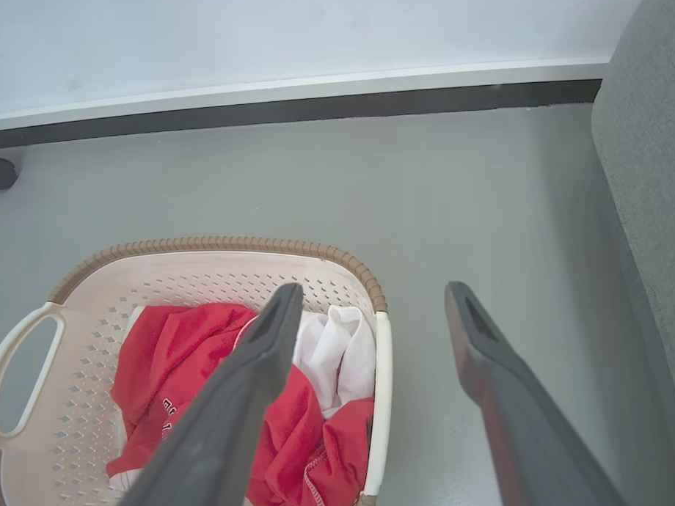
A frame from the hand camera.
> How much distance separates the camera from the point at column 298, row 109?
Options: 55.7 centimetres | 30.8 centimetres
55.7 centimetres
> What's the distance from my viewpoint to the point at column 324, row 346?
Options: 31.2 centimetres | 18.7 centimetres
31.2 centimetres
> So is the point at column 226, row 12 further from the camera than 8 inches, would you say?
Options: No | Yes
Yes
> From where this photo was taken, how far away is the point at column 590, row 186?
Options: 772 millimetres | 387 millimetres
387 millimetres
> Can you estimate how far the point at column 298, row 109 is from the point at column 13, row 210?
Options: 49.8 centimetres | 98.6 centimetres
49.8 centimetres
